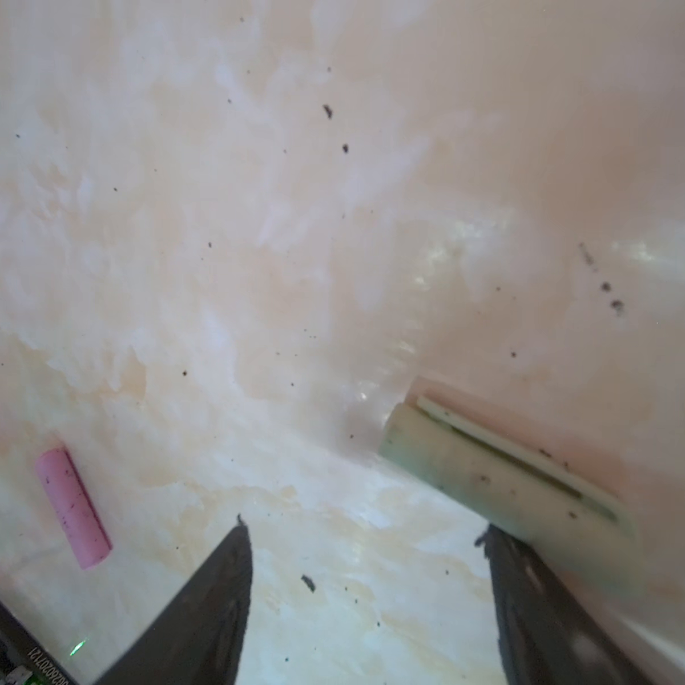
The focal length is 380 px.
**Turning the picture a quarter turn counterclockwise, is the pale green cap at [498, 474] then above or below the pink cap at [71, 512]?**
above

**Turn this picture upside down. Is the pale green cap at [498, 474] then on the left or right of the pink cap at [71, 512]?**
left

